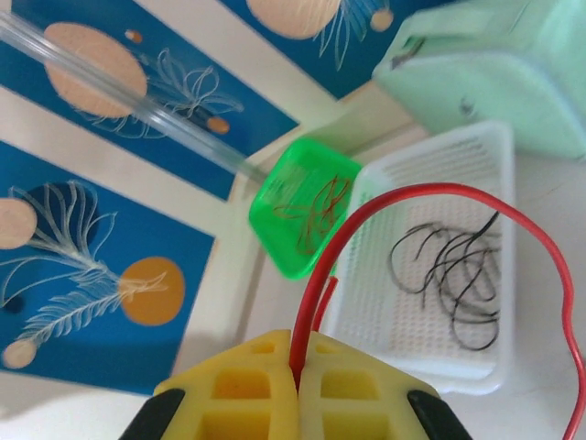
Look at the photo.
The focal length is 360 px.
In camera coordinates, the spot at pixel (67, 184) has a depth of 78.9 centimetres.
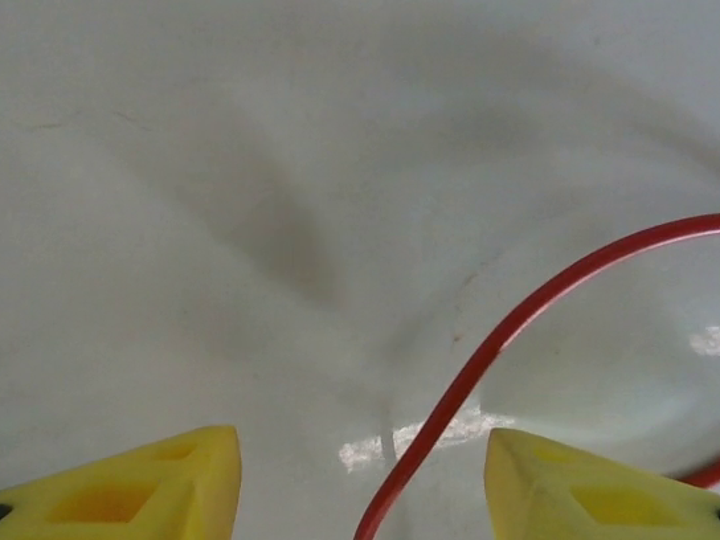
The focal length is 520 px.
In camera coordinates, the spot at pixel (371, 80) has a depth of 8.4 centimetres.
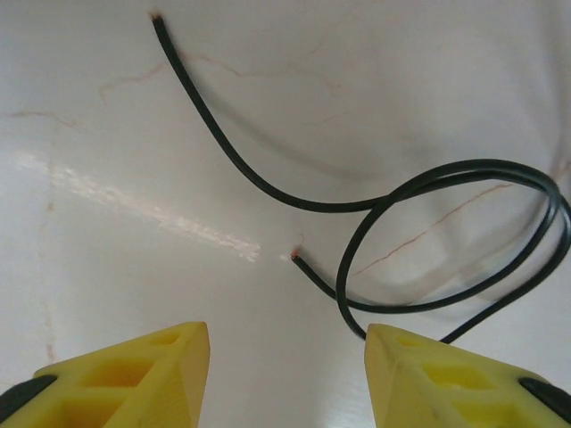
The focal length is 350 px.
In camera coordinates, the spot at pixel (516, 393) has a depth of 6.0 centimetres.
